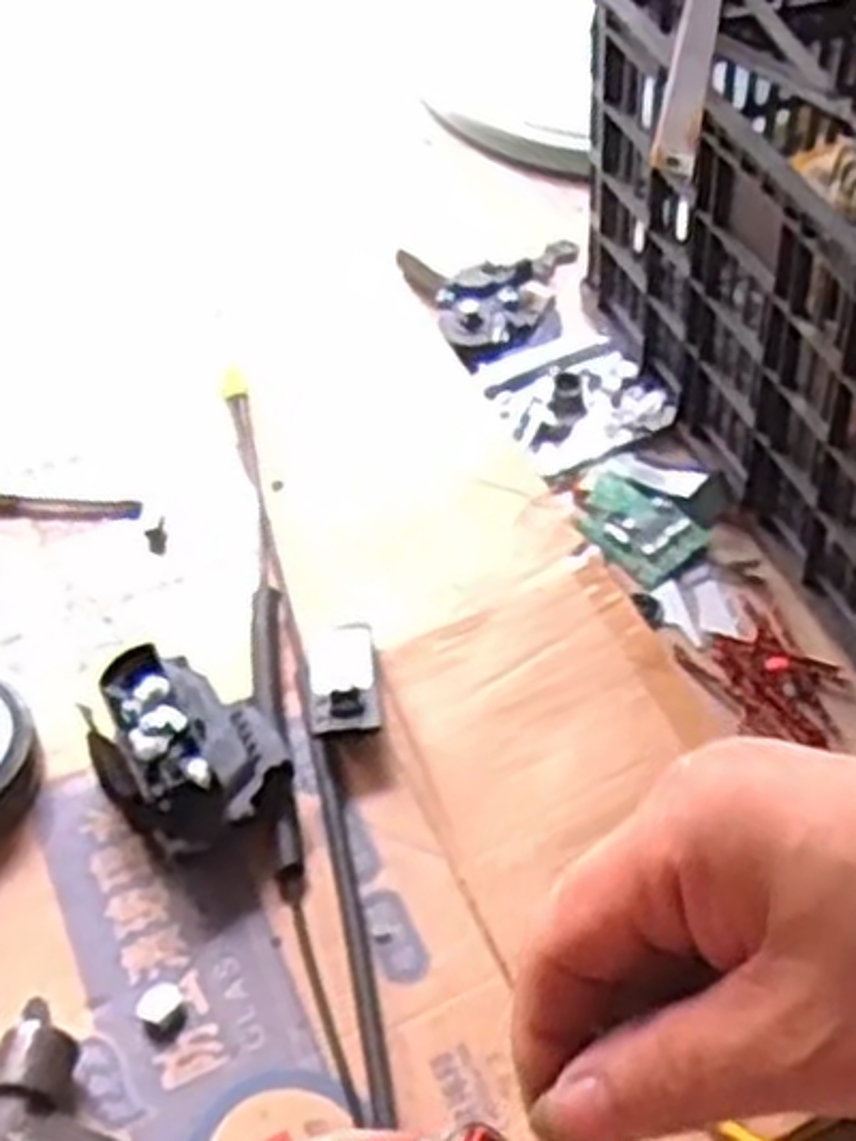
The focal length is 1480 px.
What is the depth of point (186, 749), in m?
0.79
